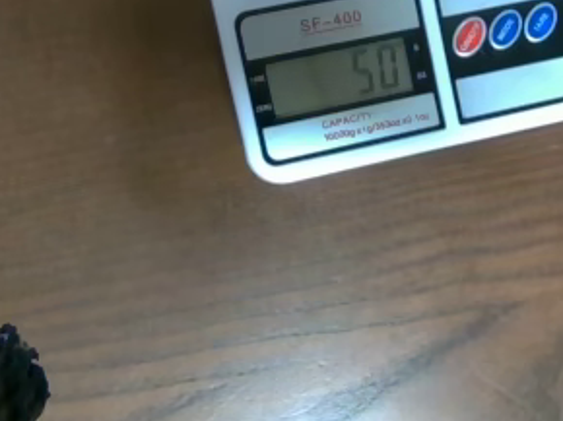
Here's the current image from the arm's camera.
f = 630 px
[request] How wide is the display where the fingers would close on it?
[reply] Roughly 1.9 centimetres.
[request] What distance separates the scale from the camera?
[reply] Roughly 23.0 centimetres.
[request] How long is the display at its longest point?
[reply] Roughly 5.0 centimetres.
